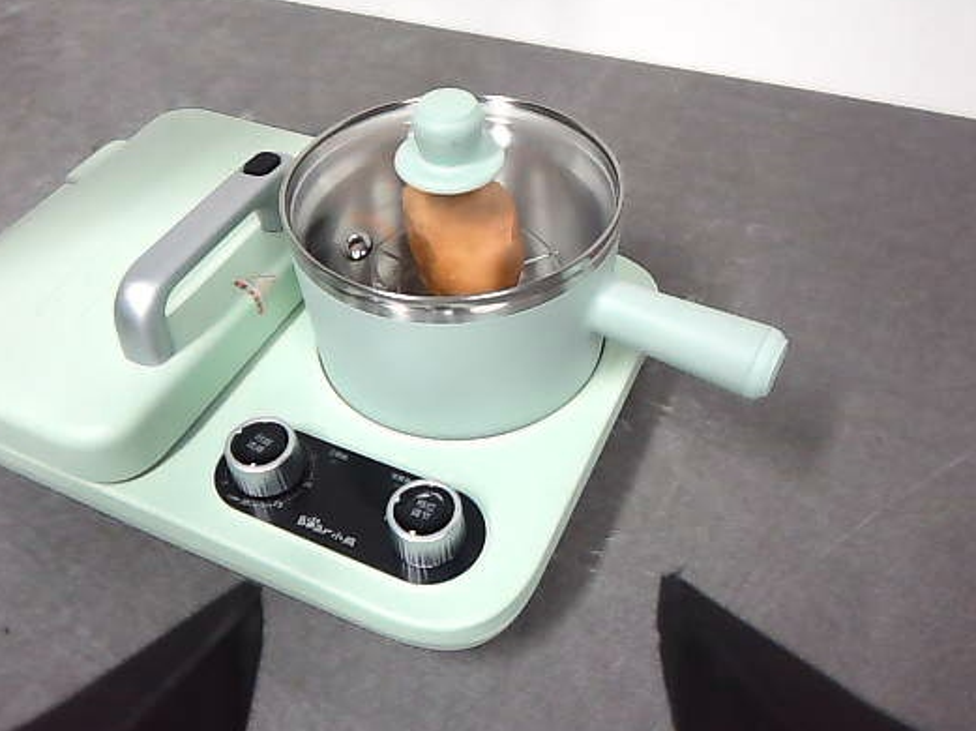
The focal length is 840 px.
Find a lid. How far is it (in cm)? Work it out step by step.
Location: (458, 184)
Opposite edges: (281, 205), (619, 205)
Size in the image = 619 − 281 = 338 px
Physical size ≈ 15.4 cm
Depth = focal length × physical size ÷ size in the image = 840 × 15.4 ÷ 338 = 38.3 cm
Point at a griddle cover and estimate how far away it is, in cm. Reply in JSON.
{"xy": [47, 334], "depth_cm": 42.0}
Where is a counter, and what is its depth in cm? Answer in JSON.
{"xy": [890, 574], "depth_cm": 40.8}
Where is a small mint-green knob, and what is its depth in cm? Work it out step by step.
Location: (450, 128)
Opposite edges: (449, 89), (449, 193)
Size in the image = 193 − 89 = 104 px
Physical size ≈ 4.5 cm
Depth = focal length × physical size ÷ size in the image = 840 × 4.5 ÷ 104 = 36.3 cm
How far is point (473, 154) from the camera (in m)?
0.366
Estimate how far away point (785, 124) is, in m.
0.662
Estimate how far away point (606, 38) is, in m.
0.746
